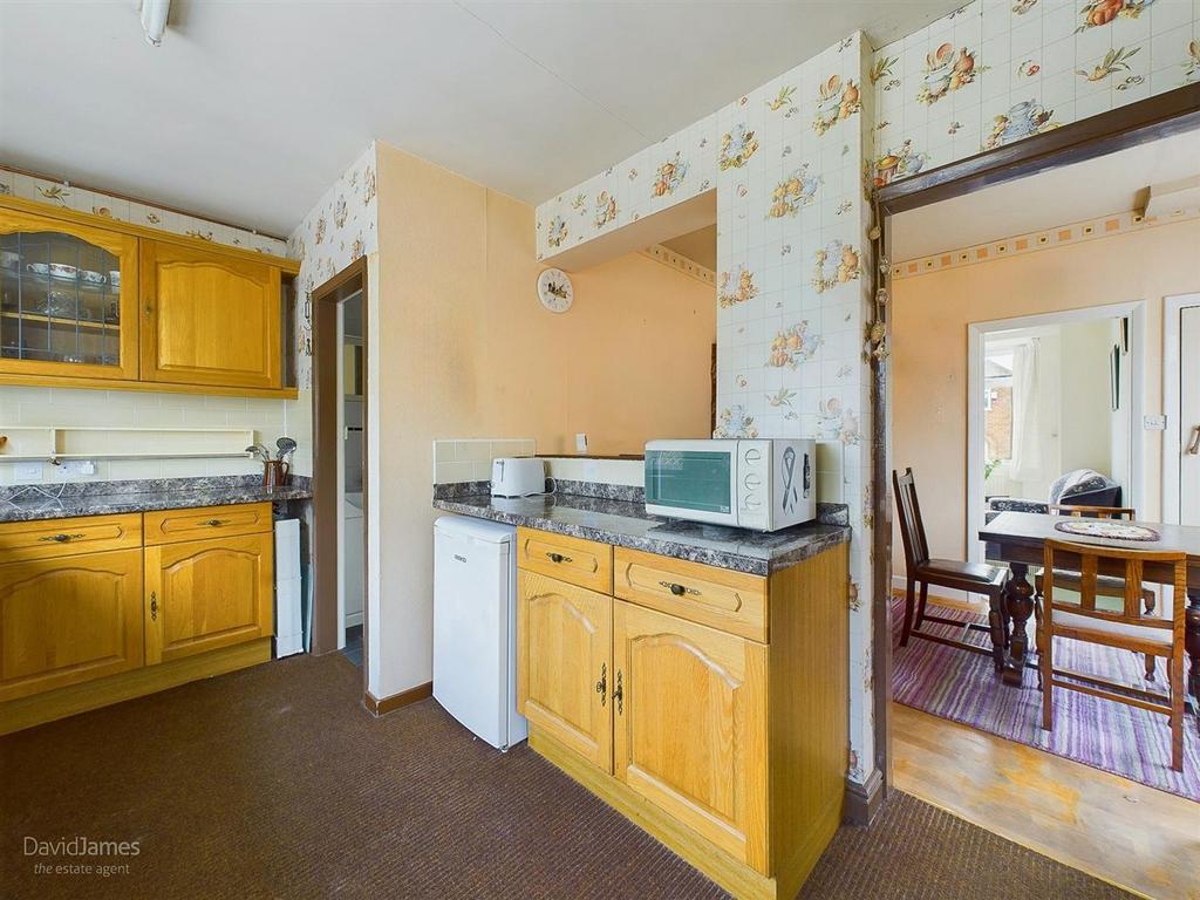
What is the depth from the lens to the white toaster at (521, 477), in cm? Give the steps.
Edges: (491, 477), (546, 477)
True size across the view ≈ 25.8 cm
Size in the image = 546 - 491 = 55 px
Focal length ≈ 480 px
Depth = focal length * true size / size in the image = 480 * 25.8 / 55 = 225.2 cm
